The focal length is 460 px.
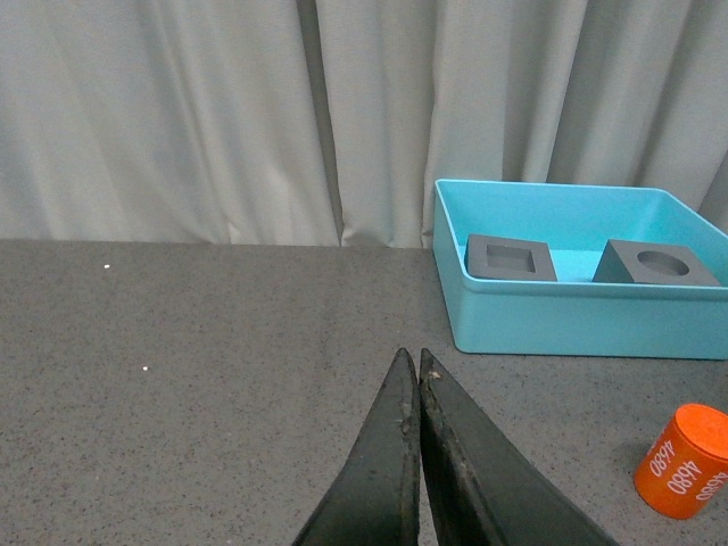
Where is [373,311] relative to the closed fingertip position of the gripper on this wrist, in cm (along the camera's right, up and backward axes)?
(0.2, -1.9, -44.2)

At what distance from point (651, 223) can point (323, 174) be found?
465mm

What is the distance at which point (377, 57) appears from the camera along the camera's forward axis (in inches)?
20.19

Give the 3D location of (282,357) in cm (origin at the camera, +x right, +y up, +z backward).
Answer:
(-8.4, -8.1, -47.2)

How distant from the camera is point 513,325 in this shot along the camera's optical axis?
454mm

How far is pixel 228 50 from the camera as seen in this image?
52.0cm

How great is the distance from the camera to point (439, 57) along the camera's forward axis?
51.6 centimetres

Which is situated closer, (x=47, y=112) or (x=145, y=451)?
(x=145, y=451)

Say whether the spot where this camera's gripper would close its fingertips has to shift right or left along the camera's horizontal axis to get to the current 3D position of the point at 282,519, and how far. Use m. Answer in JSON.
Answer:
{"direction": "left", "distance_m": 0.070}

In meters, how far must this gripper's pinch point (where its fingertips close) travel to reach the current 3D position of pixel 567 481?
0.336

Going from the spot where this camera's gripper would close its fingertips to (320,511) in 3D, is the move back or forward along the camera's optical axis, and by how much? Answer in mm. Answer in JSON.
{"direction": "back", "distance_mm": 43}

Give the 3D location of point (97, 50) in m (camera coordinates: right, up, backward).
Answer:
(-0.300, 0.258, -0.506)

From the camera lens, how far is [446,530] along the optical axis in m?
0.078

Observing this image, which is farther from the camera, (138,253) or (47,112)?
(138,253)

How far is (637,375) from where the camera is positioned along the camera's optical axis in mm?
466

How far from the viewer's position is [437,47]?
515mm

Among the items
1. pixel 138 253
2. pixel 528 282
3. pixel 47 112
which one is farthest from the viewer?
pixel 138 253

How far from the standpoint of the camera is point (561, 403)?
0.432m

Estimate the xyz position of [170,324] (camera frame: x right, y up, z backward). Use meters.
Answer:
(-0.218, -0.051, -0.510)

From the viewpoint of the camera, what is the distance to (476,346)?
1.555 ft

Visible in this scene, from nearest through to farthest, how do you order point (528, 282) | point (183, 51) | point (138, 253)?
point (528, 282)
point (183, 51)
point (138, 253)

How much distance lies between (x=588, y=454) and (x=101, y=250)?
647 mm

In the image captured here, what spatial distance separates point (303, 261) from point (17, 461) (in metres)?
0.375

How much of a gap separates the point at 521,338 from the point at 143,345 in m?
0.396

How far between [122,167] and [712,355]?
0.732 meters

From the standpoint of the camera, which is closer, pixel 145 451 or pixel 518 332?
pixel 145 451

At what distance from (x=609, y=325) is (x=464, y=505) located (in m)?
0.451
